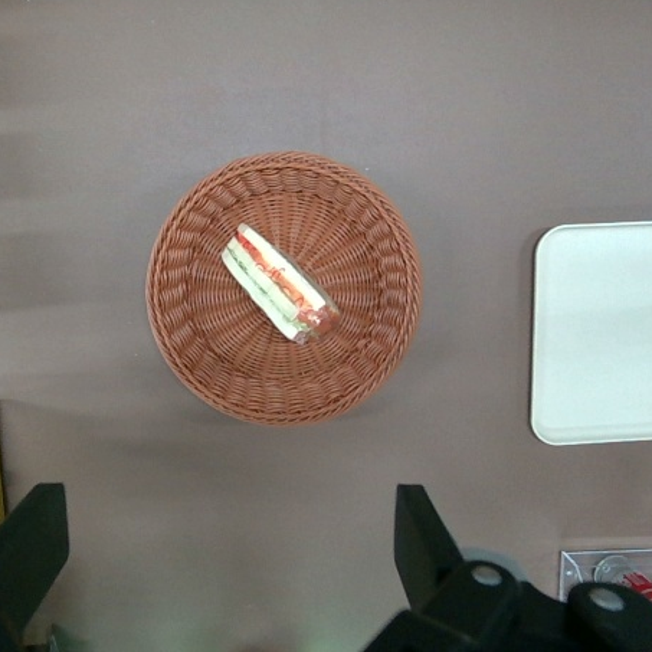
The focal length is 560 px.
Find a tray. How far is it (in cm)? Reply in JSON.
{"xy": [619, 336], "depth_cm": 65.0}
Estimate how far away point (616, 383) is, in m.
0.656
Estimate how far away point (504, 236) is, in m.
0.630
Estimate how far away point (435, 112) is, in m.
0.607
